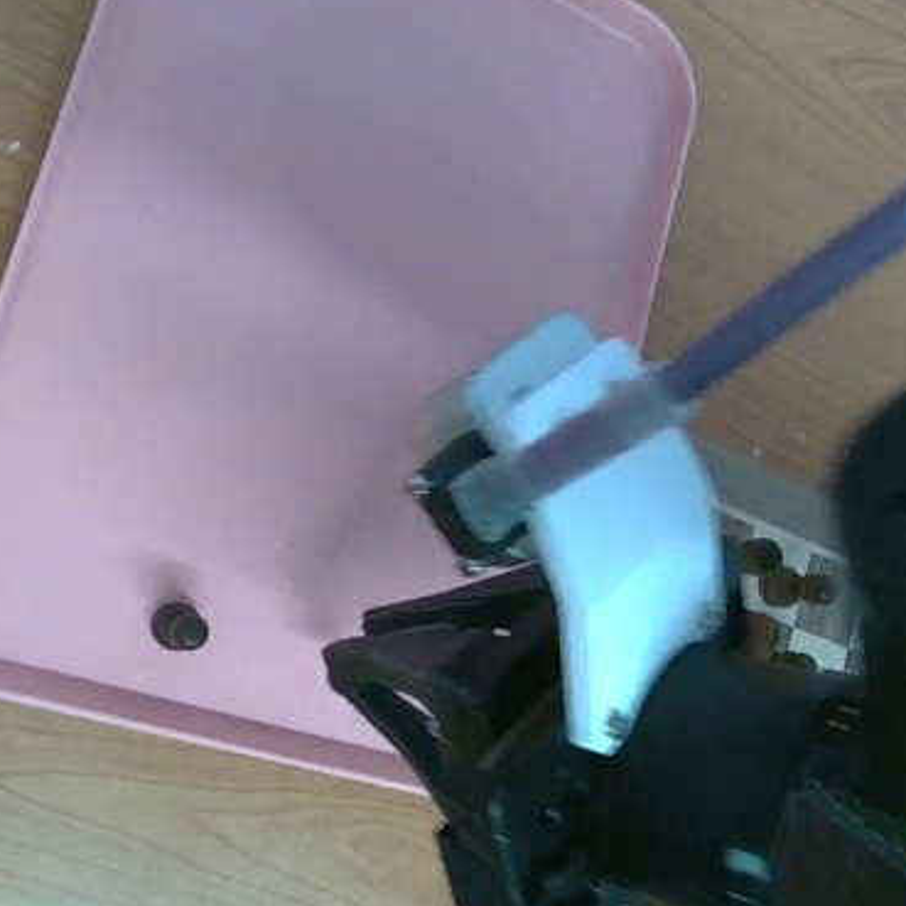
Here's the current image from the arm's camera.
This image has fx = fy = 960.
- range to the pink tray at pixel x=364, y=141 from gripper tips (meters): 0.291
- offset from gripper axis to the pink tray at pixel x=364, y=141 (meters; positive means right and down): [0.011, -0.045]
